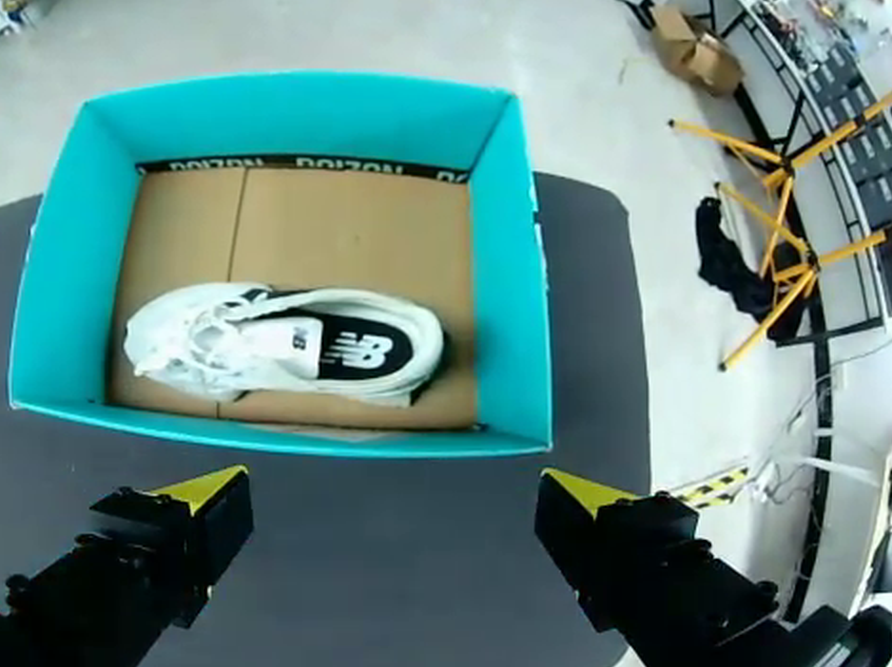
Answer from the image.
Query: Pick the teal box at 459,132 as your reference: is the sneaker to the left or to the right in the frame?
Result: Left
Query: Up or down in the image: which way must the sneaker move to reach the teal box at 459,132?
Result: Up
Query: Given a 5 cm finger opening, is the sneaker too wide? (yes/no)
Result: Yes
